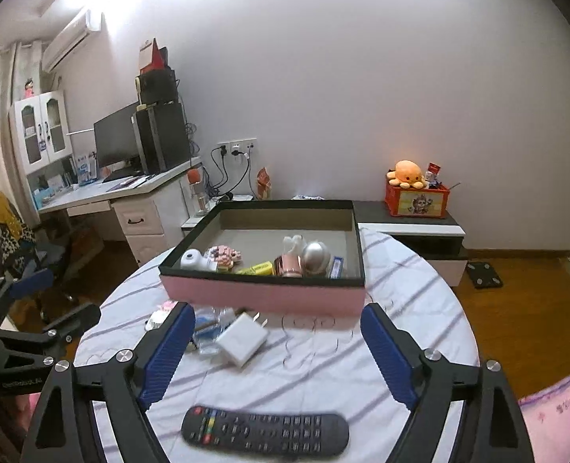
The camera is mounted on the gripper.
Prompt: Does the gap between the lens and the white charger at <242, 342> exceed 30 centimeters?
(A) Yes
(B) No
Response: B

Prompt: The low cabinet at <419, 228> — depth?
(A) 805 centimeters
(B) 408 centimeters
(C) 105 centimeters
(D) 206 centimeters
Response: C

Prompt: i need the depth for the surface at <166, 341>
(A) 12 centimeters
(B) 8 centimeters
Response: B

Prompt: Which lies at the greater depth: the surface at <211, 138> or the black remote at <265, 433>?
(A) the surface at <211, 138>
(B) the black remote at <265, 433>
Response: A

Prompt: Say whether the surface at <309, 337> is located less than 60 centimeters from the camera that shot this.
(A) Yes
(B) No
Response: A

Prompt: Figure out the depth difference between the surface at <433, 111> and the closer surface at <452, 407>
(A) 43 centimeters
(B) 90 centimeters
Response: B

Prompt: Based on this photo, what's the distance between the white charger at <242, 342> and the low cabinet at <419, 228>?
(A) 107 centimeters
(B) 65 centimeters
Response: A

Prompt: Estimate depth: the surface at <175, 63>.
(A) 195 centimeters
(B) 113 centimeters
Response: B

